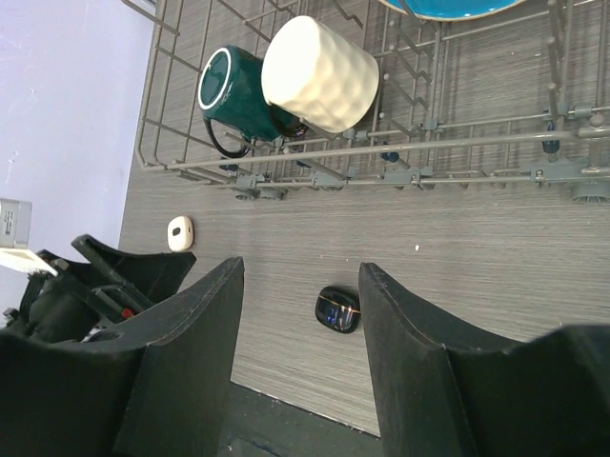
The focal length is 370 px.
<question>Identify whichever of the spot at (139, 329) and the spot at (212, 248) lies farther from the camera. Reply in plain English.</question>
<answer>Ranking the spot at (139, 329) and the spot at (212, 248) by depth, the farther comes out as the spot at (212, 248).</answer>
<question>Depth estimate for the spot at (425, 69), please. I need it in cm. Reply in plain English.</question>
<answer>The camera sees the spot at (425, 69) at a depth of 39.2 centimeters.</answer>
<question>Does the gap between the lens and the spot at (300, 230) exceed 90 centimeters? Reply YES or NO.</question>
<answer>NO</answer>
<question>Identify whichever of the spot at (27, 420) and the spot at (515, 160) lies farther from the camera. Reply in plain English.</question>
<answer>Between the spot at (27, 420) and the spot at (515, 160), the greater distance from the camera belongs to the spot at (515, 160).</answer>
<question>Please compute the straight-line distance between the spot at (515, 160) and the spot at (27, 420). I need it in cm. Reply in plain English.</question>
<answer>The direct distance between the spot at (515, 160) and the spot at (27, 420) works out to 37.0 centimeters.</answer>
